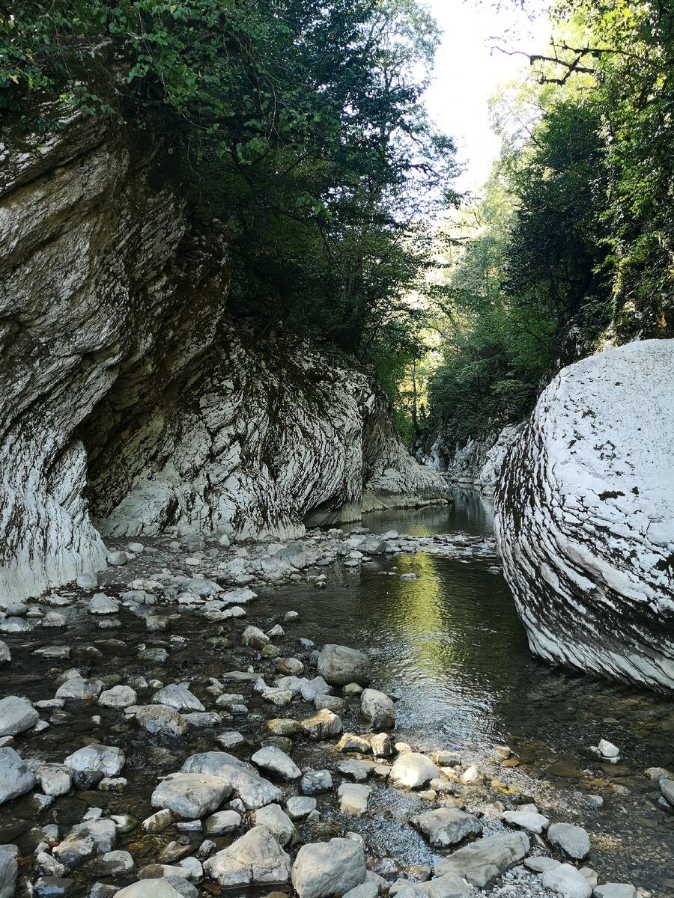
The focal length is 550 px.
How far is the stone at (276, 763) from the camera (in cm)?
320.3
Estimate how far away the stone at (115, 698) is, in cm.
385.5
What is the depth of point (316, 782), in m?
3.08
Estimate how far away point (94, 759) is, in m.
3.02
